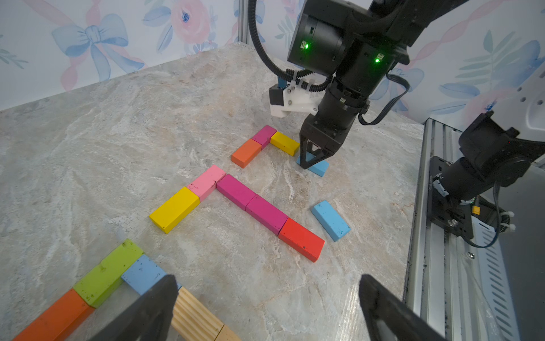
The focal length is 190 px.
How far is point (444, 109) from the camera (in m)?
0.554
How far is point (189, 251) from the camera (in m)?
0.249
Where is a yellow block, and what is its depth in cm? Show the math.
Pixel: (173, 211)
Edges: (167, 200), (183, 217)
Size in the image = √((183 - 167)² + (217 - 200)²) = 23 px
Actual size ≈ 3.3 cm
Distance from the camera = focal length · actual size / size in the image = 190 · 3.3 / 23 = 27.3 cm
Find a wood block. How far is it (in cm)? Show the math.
Pixel: (95, 287)
Edges: (100, 262), (120, 283)
Size in the image = √((120 - 100)² + (283 - 262)²) = 29 px
Actual size ≈ 3.2 cm
Distance from the camera = focal length · actual size / size in the image = 190 · 3.2 / 29 = 21.0 cm
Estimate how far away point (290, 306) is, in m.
0.229
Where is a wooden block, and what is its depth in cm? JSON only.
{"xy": [69, 311], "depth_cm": 18.5}
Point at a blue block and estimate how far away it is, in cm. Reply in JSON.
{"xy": [324, 212], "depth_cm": 30.1}
